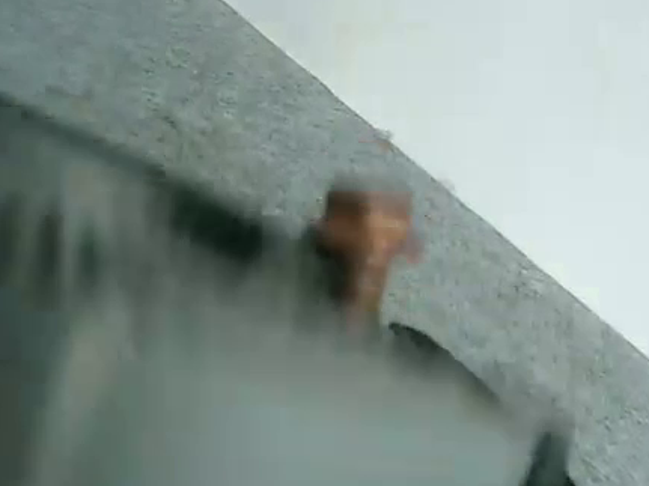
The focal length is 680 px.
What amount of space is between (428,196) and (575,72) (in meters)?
0.126

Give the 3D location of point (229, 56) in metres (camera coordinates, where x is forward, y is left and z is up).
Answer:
(0.489, 0.068, 0.134)

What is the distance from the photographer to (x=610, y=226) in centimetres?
43.5

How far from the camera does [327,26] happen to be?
0.515 meters

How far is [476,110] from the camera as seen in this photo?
0.465 meters

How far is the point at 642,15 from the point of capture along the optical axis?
39.1 centimetres

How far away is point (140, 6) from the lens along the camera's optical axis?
1.592 ft

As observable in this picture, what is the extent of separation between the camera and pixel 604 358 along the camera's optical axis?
0.414 m

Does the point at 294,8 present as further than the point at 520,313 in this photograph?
Yes

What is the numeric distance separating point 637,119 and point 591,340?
0.142 metres

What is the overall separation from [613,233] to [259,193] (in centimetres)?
23.4

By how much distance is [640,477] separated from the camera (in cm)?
34.3

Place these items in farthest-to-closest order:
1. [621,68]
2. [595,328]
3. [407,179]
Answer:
[407,179] → [595,328] → [621,68]

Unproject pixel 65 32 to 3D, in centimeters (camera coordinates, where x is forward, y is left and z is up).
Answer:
(41.2, 15.3, 12.5)

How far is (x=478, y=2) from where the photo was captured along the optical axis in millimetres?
444

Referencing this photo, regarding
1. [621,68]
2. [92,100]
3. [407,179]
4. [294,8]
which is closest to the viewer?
[92,100]

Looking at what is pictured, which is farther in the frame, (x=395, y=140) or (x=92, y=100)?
(x=395, y=140)

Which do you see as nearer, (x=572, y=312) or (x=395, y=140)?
(x=572, y=312)

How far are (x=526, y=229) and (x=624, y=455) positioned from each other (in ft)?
0.554

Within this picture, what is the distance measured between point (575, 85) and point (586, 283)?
0.439ft

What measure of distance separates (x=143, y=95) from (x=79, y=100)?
4.1 cm

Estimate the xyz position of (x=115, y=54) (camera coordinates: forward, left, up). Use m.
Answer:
(0.417, 0.126, 0.114)

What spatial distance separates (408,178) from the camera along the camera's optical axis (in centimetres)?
47.7
